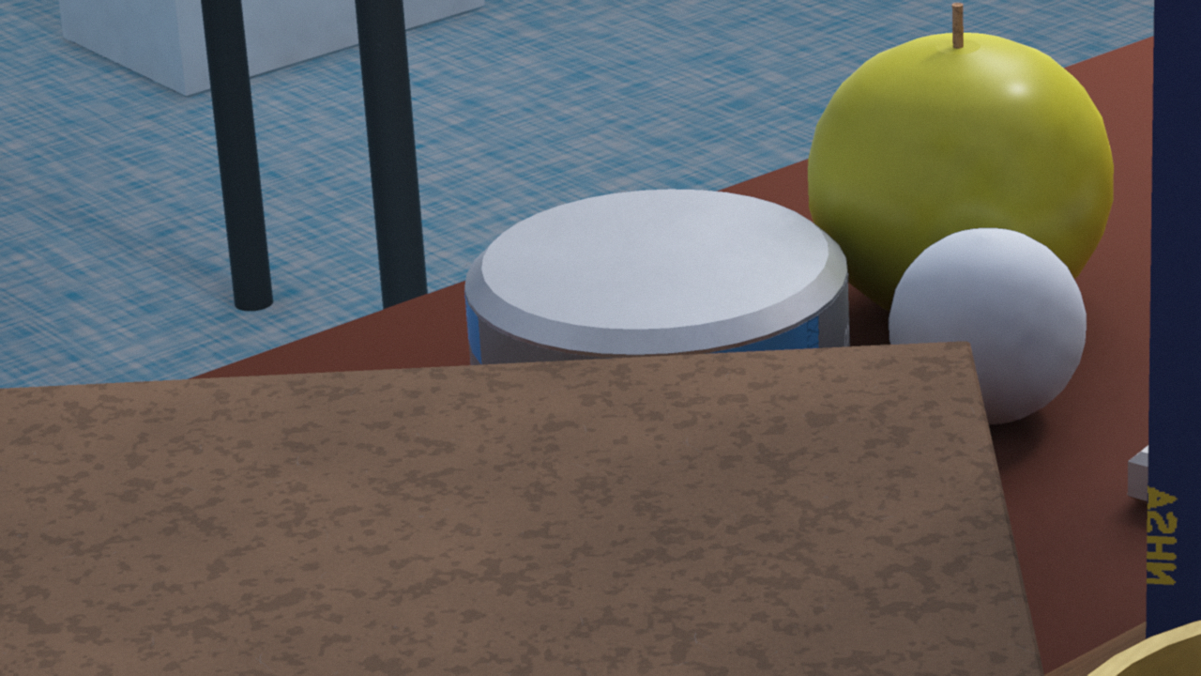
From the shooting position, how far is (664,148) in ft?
8.747

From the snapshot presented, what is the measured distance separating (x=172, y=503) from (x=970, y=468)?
0.483ft

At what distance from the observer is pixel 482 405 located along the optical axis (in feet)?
2.159

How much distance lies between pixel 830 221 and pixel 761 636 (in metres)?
0.221

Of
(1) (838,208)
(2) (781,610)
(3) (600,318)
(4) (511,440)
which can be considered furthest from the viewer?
(1) (838,208)

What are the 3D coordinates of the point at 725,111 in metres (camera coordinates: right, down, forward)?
(0.101, -0.182, 2.732)

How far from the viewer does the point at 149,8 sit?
282.8 centimetres

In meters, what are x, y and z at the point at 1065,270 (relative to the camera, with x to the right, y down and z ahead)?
(0.101, -0.014, 0.735)

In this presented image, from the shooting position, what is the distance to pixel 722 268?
2.444 feet

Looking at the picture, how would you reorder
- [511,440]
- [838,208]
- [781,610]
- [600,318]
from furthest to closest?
1. [838,208]
2. [600,318]
3. [511,440]
4. [781,610]

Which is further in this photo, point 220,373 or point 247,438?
point 220,373

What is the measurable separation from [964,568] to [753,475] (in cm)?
5.2

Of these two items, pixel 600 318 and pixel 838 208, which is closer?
pixel 600 318

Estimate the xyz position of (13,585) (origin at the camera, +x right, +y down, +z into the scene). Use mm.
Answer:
(-104, 44, 603)

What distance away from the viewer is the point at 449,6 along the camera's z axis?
296.4cm

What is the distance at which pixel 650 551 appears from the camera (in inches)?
23.64

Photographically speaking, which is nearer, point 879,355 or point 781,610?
point 781,610

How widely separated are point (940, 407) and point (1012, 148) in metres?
0.126

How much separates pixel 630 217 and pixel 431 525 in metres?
0.175

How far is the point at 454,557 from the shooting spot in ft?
1.978

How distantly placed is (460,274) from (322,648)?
1.893 meters

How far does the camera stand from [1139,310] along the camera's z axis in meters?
0.796

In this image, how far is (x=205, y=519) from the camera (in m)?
0.621
